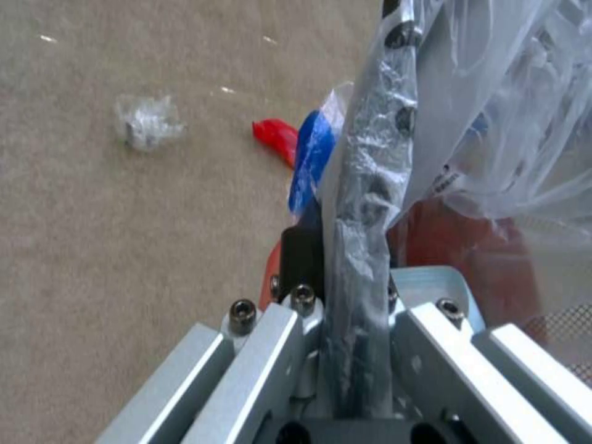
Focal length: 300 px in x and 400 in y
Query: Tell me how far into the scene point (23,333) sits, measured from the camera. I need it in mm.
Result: About 355 millimeters.
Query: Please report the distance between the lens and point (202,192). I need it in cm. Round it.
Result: About 53 centimeters.
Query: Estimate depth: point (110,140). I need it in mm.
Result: About 496 millimeters.
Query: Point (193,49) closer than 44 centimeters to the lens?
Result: No.
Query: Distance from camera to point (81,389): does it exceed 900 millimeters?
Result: No.
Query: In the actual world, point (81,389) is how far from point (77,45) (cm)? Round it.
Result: About 45 centimeters.
